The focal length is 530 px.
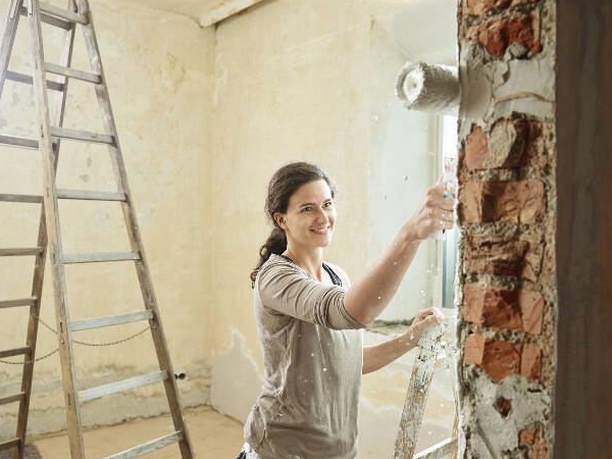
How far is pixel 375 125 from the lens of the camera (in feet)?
9.17

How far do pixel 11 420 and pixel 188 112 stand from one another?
94.3 inches

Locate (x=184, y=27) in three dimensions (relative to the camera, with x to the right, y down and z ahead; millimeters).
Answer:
(-920, -1529, 3969)

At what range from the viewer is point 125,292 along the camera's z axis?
376 centimetres

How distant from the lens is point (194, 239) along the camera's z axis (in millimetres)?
4049

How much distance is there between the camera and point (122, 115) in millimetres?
3721

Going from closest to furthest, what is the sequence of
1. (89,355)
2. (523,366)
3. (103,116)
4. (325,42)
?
1. (523,366)
2. (103,116)
3. (325,42)
4. (89,355)

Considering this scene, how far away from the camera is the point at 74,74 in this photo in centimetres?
224

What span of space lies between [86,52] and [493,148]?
10.9ft

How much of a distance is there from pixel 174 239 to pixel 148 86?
1133 millimetres

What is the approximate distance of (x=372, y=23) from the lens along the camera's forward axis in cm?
276

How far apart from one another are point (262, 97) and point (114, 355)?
2080mm

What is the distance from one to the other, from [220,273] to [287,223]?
8.29 feet

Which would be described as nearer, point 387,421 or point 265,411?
point 265,411

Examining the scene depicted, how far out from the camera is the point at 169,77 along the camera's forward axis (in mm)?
3900

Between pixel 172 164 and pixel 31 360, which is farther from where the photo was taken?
pixel 172 164

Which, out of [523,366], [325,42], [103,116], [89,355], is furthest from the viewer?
[89,355]

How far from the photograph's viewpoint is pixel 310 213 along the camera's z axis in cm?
155

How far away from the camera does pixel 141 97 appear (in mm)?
3789

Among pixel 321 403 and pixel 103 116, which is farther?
pixel 103 116

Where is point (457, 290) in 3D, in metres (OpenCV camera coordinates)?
(0.28, 0.11, 0.97)

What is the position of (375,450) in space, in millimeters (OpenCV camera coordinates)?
(361, 1142, 2730)

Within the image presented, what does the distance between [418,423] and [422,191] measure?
156cm
